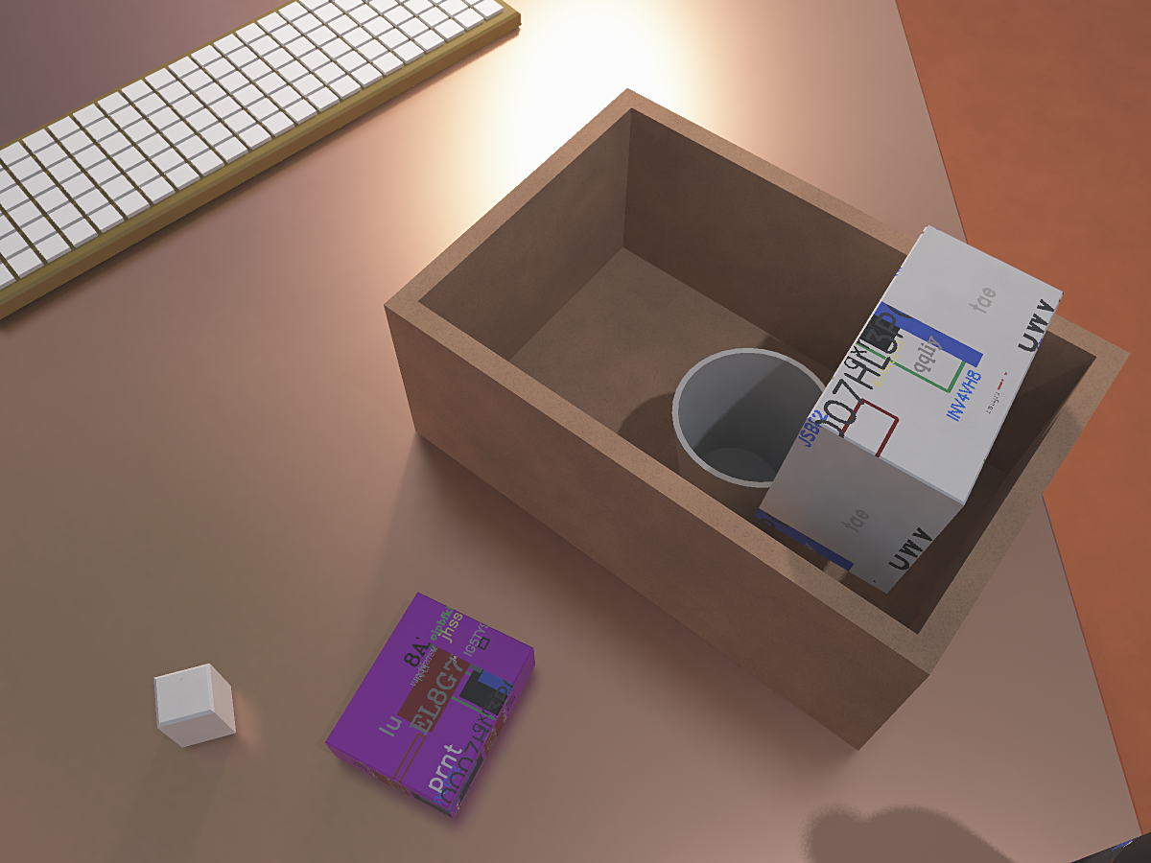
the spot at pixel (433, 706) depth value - 49 centimetres
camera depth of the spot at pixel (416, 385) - 55 centimetres
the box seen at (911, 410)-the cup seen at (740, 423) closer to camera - the box
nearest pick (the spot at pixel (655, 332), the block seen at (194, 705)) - the block seen at (194, 705)
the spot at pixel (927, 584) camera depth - 55 centimetres
